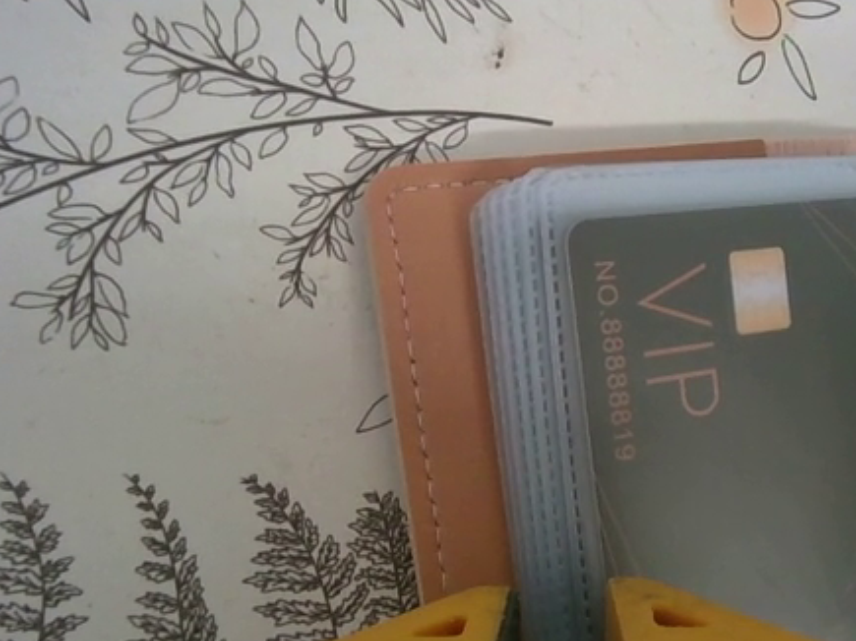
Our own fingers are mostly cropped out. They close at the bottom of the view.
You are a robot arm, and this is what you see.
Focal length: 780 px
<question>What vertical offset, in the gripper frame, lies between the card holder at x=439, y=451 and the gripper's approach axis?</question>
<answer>15 millimeters up</answer>
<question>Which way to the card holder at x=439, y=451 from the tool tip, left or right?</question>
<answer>left</answer>
